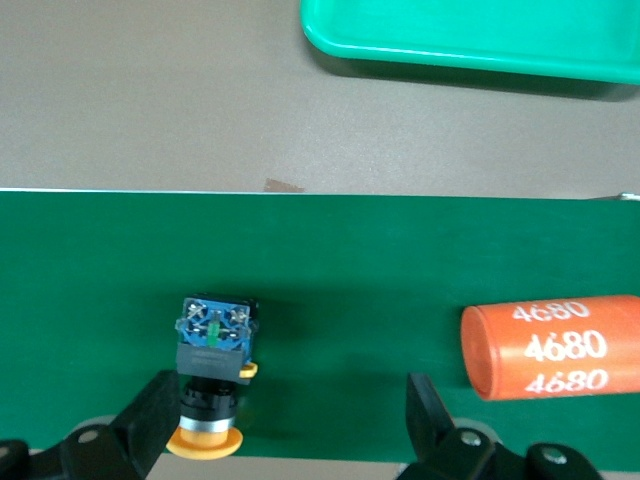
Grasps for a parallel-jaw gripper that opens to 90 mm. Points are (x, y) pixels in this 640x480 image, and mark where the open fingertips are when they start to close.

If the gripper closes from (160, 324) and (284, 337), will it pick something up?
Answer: Yes

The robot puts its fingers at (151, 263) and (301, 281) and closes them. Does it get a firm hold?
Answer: No

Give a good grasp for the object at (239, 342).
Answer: [[172, 363], [277, 365]]

